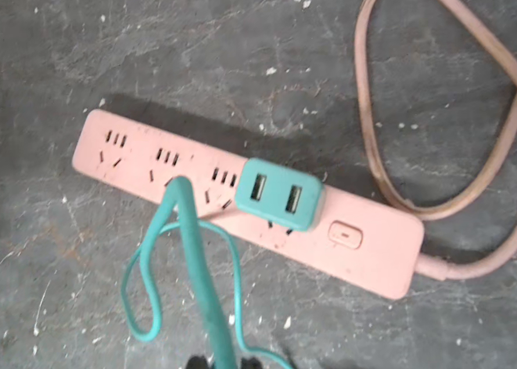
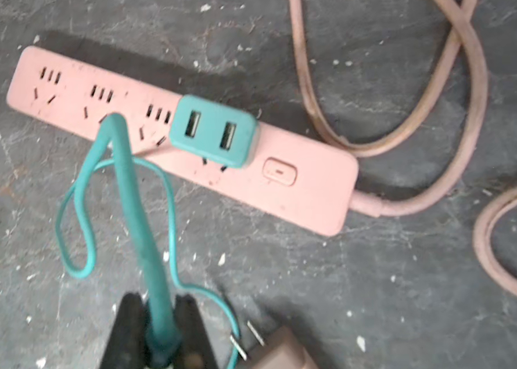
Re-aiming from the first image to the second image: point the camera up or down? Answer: down
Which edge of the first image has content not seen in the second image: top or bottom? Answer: top
